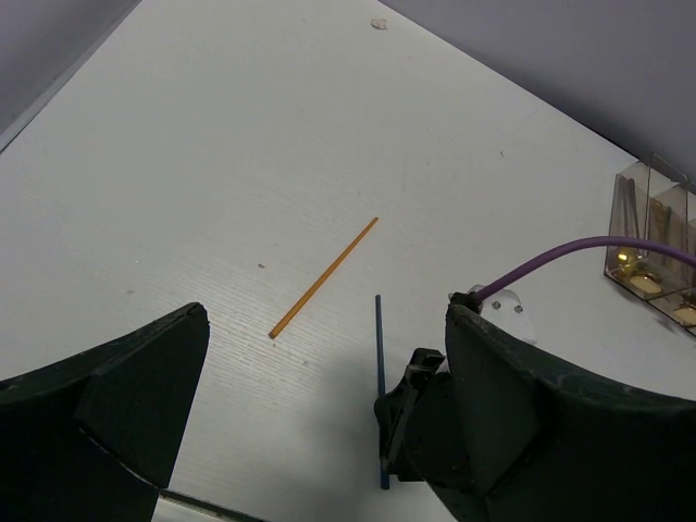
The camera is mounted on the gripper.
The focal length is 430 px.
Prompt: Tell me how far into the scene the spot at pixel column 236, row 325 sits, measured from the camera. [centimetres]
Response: I'd estimate 39.5 centimetres.

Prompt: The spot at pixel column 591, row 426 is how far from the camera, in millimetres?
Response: The spot at pixel column 591, row 426 sits about 61 millimetres away.

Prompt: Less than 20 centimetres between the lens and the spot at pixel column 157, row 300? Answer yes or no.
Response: No

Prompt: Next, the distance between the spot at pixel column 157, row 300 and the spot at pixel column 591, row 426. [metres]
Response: They're about 0.376 metres apart.

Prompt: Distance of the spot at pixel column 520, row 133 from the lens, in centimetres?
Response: Looks like 65.4 centimetres.

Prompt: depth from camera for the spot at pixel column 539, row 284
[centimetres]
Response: About 54.7 centimetres from the camera.

